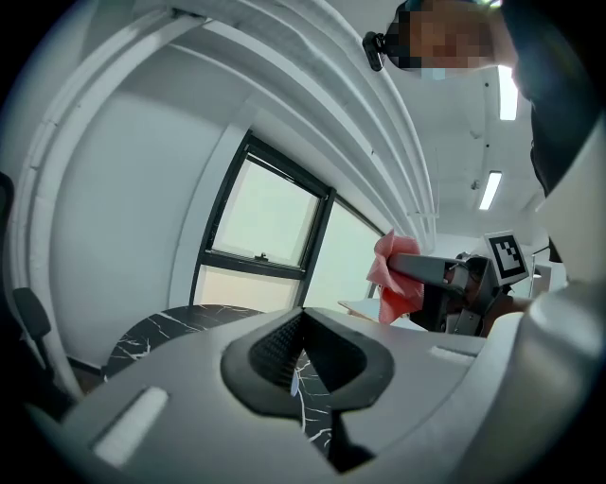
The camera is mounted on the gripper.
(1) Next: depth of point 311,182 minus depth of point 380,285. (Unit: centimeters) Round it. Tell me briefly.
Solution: Point 311,182 is farther from the camera than point 380,285 by 107 centimetres.
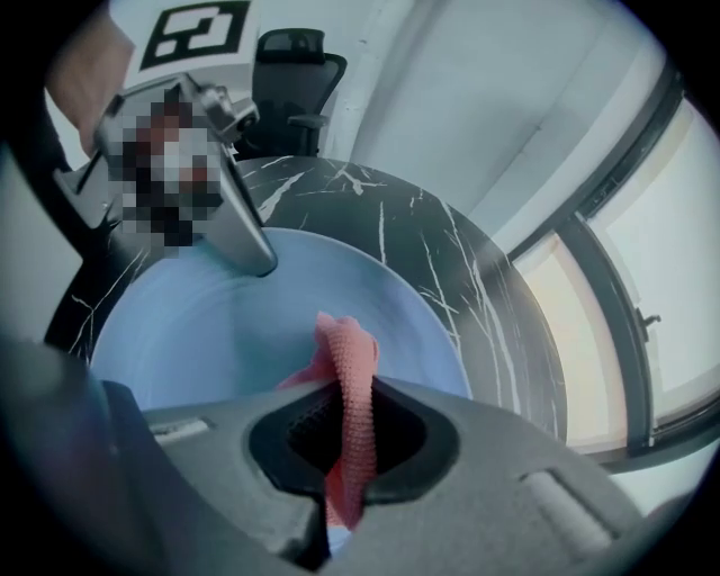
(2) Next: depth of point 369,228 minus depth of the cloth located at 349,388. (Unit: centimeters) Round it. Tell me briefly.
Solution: Point 369,228 is farther from the camera than the cloth located at 349,388 by 13 centimetres.
